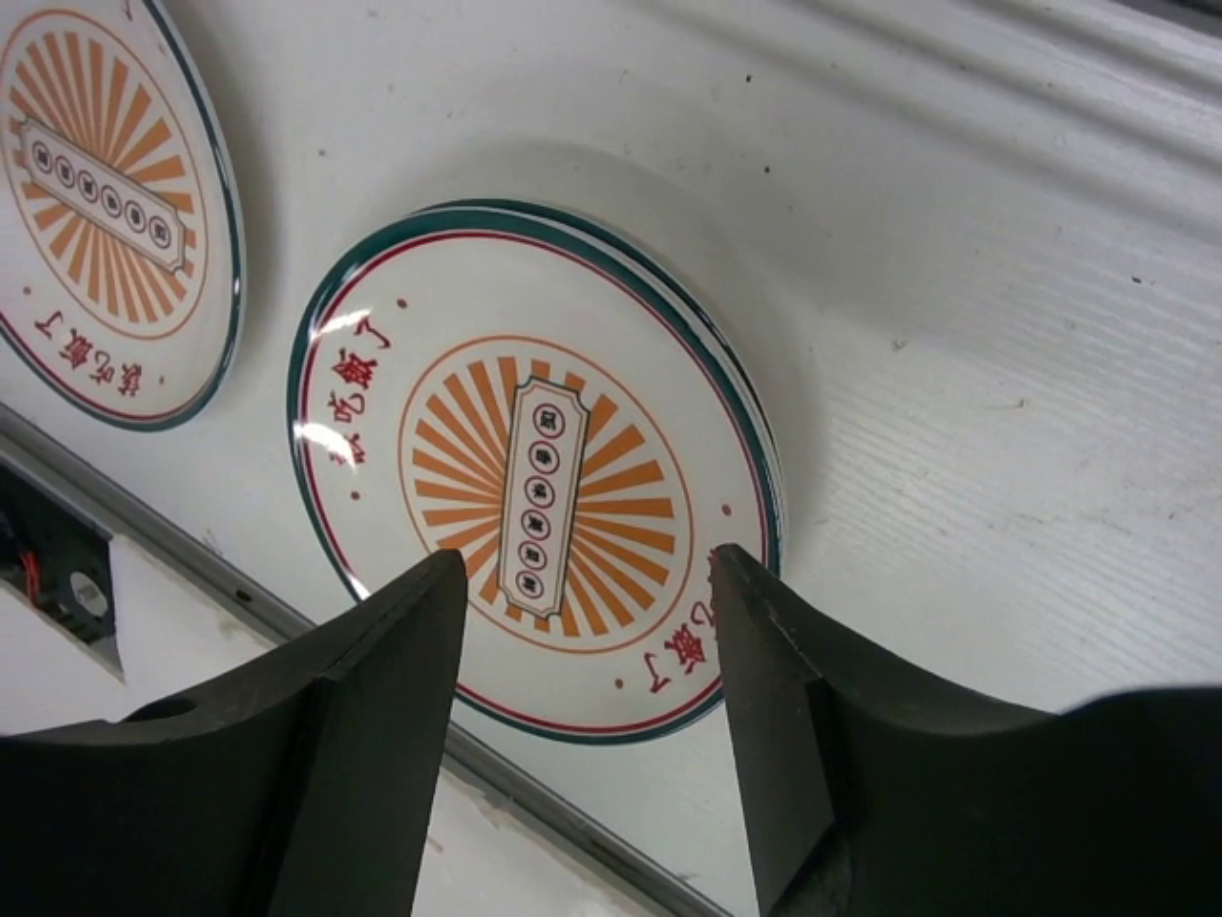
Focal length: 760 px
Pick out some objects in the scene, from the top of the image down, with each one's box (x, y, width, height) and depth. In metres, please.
1. white round plate: [0, 0, 244, 432]; 0.323 m
2. white round plate: [288, 210, 493, 533]; 0.239 m

